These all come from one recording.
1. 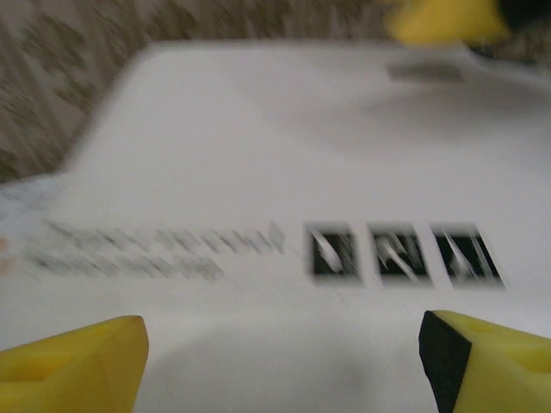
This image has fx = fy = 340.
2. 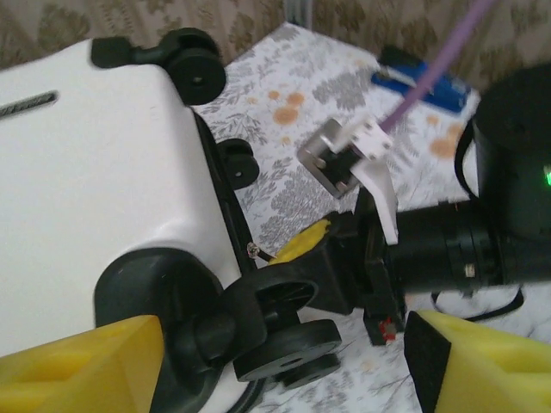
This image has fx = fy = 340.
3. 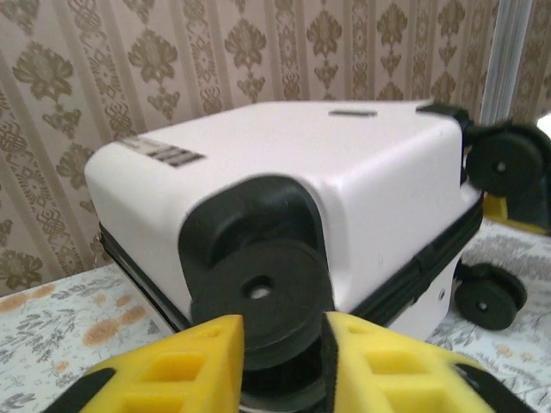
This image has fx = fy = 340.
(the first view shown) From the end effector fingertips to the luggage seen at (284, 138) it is 0.119 metres.
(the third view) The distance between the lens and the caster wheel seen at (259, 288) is 0.139 metres.
